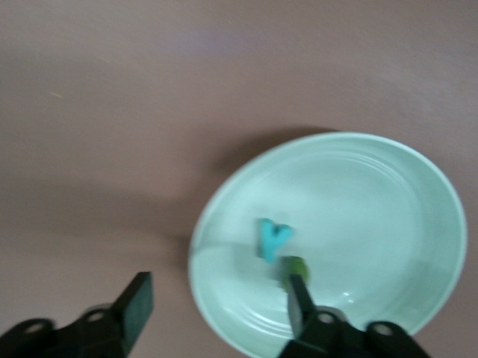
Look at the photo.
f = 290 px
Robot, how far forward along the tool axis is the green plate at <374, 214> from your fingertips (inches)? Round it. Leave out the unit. 2
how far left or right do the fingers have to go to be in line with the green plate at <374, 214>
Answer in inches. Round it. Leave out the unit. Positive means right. 4
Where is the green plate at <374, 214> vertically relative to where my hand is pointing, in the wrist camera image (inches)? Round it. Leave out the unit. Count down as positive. -1
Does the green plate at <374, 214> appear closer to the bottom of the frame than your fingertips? no
